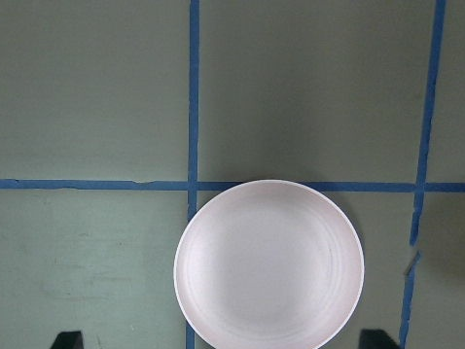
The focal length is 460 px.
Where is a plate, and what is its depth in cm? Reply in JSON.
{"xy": [269, 270], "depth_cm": 49.7}
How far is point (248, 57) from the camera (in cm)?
45.9
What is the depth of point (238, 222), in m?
0.48
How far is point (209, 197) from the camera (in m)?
0.49
